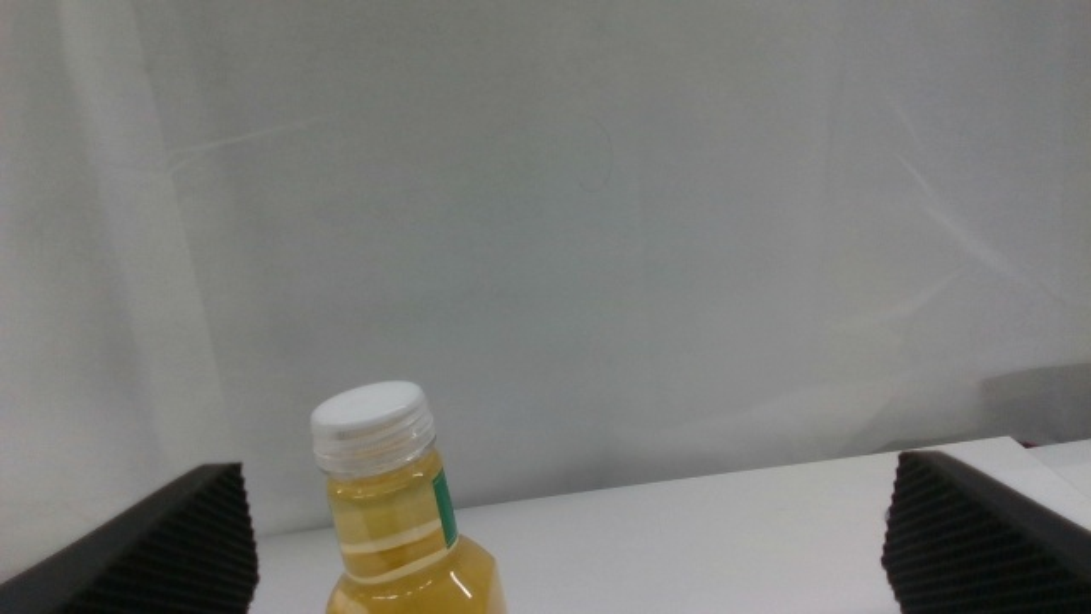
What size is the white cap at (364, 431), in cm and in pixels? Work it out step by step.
True size ≈ 3.7 cm
Edge pixels: (314, 444), (429, 415)
Size in pixels = √((429 − 314)² + (444 − 415)²) = 119 px
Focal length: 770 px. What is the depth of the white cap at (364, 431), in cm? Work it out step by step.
Distance from the camera = focal length × true size ÷ size in pixels = 770 × 3.7 ÷ 119 = 23.9 cm
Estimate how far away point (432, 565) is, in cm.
25.1
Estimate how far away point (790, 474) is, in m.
0.576
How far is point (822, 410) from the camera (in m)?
0.604
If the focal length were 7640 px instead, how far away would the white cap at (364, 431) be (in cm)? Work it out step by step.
Distance from the camera = focal length × true size ÷ size in pixels = 7640 × 3.7 ÷ 119 = 237.5 cm
